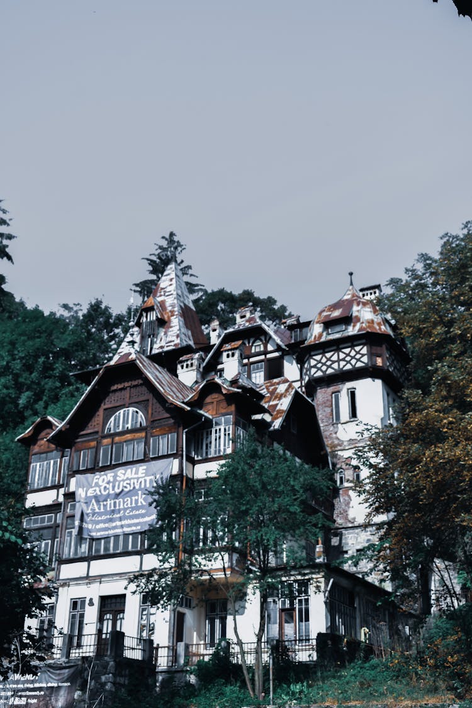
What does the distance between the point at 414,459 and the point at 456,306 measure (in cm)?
1106

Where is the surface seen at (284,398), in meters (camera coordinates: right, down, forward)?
(2.34, 2.11, 38.75)

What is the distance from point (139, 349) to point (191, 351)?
3543 mm

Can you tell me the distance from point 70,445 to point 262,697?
17094 mm

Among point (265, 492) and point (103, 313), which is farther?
point (103, 313)

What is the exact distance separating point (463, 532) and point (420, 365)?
14.5m

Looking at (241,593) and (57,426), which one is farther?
(57,426)

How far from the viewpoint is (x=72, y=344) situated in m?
55.3

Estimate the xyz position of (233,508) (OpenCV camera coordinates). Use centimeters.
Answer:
(-9, 505, 2650)

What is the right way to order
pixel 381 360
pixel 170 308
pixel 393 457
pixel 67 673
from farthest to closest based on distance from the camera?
pixel 170 308
pixel 381 360
pixel 393 457
pixel 67 673

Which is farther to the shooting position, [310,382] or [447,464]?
[310,382]

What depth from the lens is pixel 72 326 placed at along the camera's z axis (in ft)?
197

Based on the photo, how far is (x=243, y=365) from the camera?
143 ft

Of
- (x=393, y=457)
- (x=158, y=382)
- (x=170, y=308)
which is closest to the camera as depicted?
(x=393, y=457)

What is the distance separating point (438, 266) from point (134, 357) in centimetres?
1509

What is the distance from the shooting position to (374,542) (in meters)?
38.4

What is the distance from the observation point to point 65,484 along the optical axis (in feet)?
123

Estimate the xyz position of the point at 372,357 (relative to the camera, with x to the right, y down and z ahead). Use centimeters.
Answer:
(716, 17, 4250)

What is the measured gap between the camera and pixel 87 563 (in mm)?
34219

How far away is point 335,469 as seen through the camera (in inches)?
1604

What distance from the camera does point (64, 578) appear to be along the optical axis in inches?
1359

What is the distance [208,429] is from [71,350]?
22.8 metres

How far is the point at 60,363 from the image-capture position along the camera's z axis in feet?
174
